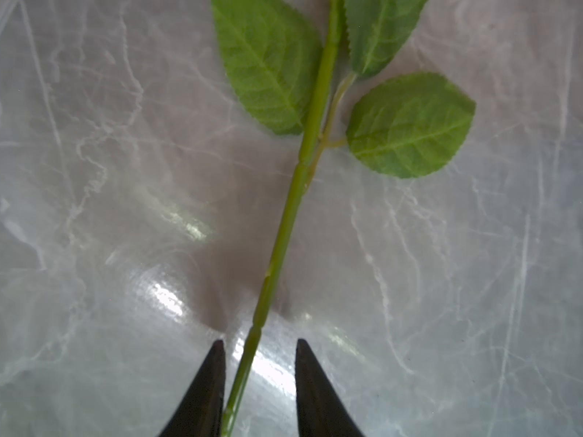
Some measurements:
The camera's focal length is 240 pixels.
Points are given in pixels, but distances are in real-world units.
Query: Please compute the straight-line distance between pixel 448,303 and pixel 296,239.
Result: 7.6 centimeters
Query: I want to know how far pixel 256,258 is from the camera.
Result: 10.0 centimeters
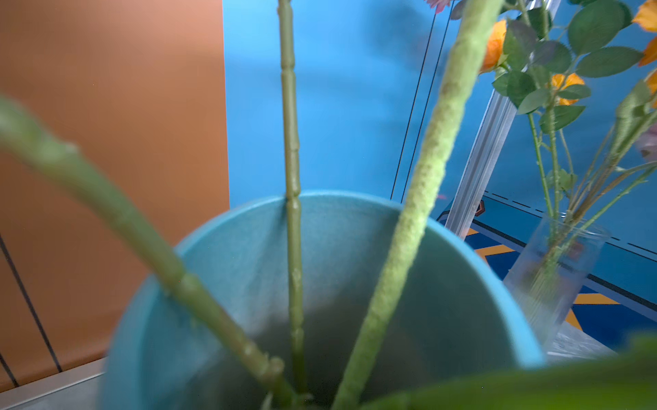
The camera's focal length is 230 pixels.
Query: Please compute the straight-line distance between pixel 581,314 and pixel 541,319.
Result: 23.9 centimeters
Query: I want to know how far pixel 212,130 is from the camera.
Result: 26.8 centimeters
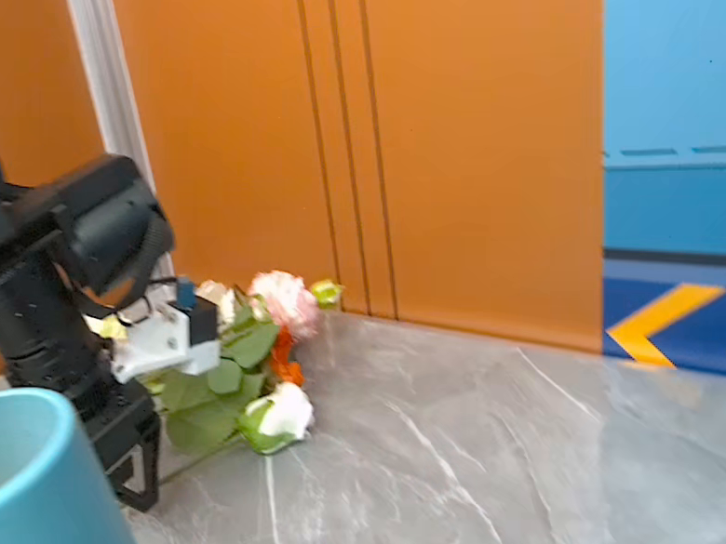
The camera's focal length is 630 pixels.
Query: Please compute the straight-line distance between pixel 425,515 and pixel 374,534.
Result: 3.7 centimeters
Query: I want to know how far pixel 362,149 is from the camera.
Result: 70.8 centimeters
